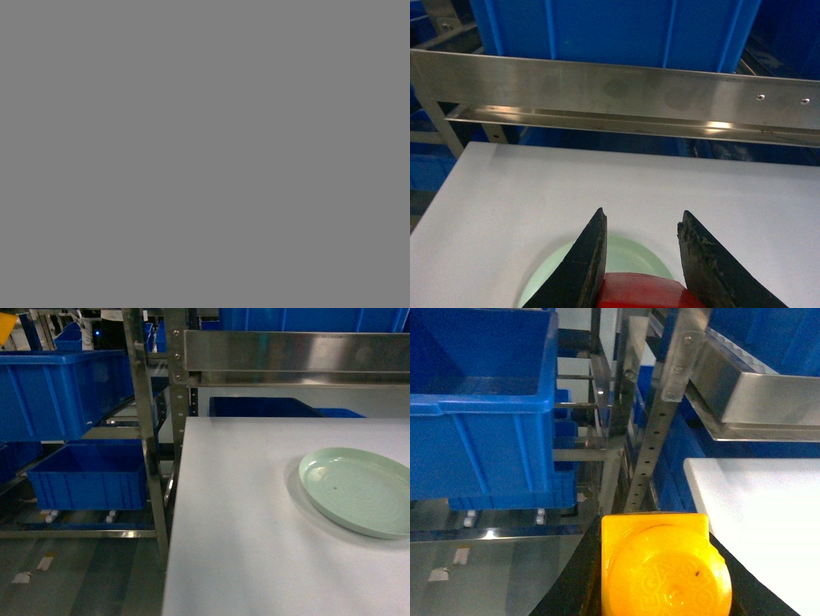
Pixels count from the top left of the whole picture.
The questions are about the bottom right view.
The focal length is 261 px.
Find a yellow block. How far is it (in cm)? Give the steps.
Pixel: (663, 571)
Endpoints: (601, 564), (725, 564)
Size in the image = 725 − 601 = 124 px
True size ≈ 3.1 cm
Distance = focal length × true size ÷ size in the image = 261 × 3.1 ÷ 124 = 6.5 cm
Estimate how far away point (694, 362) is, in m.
0.389
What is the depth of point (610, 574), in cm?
6.5
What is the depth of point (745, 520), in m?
0.400
